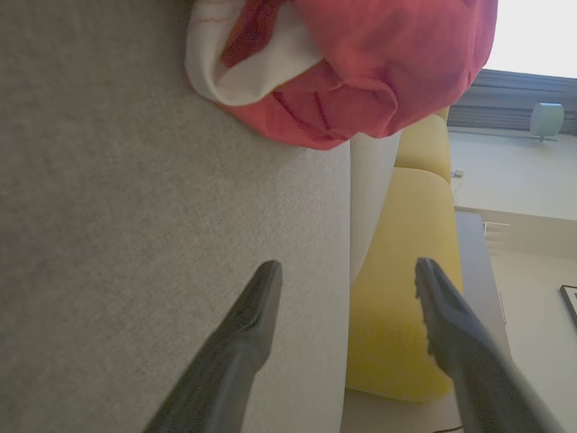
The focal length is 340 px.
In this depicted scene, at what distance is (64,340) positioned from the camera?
110mm

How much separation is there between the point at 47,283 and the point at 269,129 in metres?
0.113

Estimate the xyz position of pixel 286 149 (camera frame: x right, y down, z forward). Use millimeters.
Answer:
(0, -41, 217)

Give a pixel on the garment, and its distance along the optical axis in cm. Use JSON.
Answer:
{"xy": [381, 48], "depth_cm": 12.3}

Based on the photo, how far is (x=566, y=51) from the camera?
2.979m

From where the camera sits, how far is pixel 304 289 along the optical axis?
282 mm

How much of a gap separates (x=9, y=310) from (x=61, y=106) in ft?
0.182

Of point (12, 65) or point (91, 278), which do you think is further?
point (91, 278)

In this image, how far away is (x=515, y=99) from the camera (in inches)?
126.62

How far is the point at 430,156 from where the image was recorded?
1912mm

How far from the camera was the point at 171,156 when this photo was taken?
0.437 ft

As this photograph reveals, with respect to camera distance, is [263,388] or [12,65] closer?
[12,65]

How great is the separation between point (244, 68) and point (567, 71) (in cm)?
431.2

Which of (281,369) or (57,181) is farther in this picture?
(281,369)

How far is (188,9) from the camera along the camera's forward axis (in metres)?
0.130

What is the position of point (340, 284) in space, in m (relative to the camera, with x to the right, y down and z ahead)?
(0.066, 0.086, 0.419)

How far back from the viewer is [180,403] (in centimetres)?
6.3

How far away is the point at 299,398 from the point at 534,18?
4.177m
